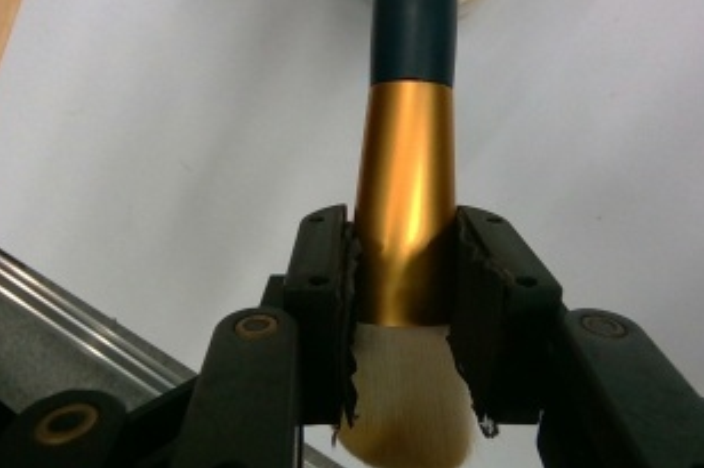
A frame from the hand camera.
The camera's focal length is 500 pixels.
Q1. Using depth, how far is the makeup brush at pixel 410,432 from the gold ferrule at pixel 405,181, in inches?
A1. The distance is about 1.9 inches.

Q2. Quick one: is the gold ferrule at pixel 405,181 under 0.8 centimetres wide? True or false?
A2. false

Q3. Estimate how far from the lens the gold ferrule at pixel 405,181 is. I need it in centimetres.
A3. It's 9.8 centimetres away.

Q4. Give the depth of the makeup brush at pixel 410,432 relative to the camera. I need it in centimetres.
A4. Approximately 9.3 centimetres.

